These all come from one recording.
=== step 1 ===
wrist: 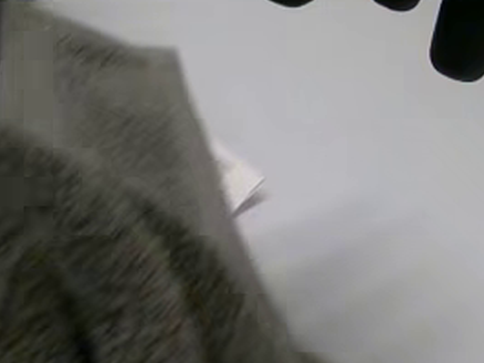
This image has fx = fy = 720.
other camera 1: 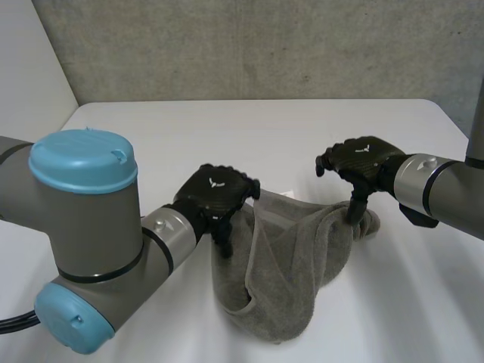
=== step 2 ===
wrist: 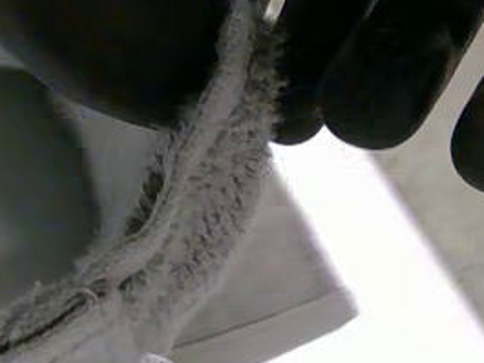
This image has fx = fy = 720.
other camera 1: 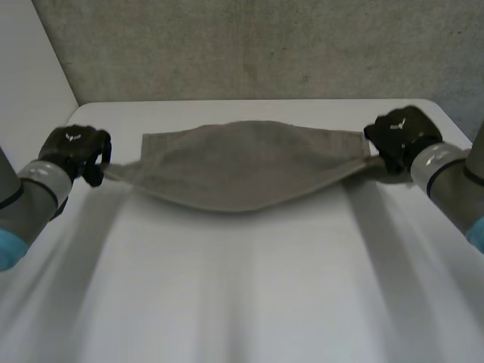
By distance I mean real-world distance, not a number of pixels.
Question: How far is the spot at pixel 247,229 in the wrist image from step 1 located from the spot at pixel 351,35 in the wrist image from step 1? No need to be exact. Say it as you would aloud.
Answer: eight inches

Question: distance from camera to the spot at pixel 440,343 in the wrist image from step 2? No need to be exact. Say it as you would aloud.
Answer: twenty-one inches

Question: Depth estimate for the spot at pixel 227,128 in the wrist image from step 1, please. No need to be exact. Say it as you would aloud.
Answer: fourteen inches

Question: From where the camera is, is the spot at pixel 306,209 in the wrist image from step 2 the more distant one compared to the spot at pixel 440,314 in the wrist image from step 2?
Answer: no

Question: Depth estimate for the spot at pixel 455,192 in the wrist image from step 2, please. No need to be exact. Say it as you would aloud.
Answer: twenty-five inches

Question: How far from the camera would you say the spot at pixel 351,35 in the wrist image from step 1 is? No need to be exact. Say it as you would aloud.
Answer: nineteen inches

